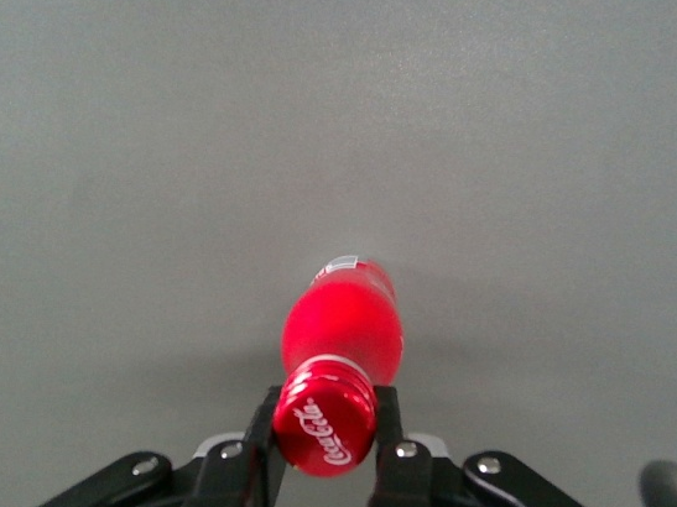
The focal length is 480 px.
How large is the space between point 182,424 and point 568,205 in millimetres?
286

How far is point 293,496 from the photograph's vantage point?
0.319m

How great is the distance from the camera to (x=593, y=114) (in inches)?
11.18

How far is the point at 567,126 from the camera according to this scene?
286 mm

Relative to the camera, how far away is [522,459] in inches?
12.15

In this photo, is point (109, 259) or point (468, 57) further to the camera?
point (109, 259)

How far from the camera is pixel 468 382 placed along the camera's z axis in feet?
1.002

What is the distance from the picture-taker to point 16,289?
316 millimetres

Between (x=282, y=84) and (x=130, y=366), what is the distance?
20.7cm

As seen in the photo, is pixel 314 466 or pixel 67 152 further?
pixel 67 152

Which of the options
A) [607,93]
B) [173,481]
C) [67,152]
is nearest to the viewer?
[173,481]

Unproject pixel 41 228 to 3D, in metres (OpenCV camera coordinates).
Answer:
(-0.191, -0.016, 0.311)

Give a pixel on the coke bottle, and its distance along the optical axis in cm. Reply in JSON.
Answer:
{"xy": [340, 329], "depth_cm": 15.7}

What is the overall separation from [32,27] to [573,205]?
0.353m

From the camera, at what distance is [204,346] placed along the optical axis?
31.3 centimetres

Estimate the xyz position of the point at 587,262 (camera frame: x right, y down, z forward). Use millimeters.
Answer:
(156, 6, 294)

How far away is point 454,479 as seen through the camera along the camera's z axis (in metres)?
0.104
